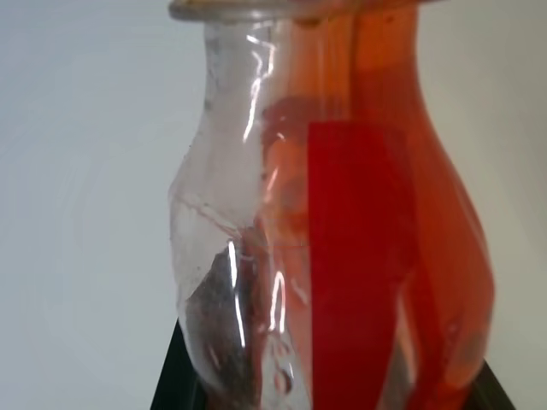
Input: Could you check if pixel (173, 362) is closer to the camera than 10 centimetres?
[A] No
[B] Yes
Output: [B]
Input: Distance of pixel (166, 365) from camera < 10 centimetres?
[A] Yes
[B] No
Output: [A]
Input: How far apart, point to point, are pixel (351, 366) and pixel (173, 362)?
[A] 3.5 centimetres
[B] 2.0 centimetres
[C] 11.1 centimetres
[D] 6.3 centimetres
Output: [A]
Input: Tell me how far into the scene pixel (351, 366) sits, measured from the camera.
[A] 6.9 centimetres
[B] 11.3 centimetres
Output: [A]
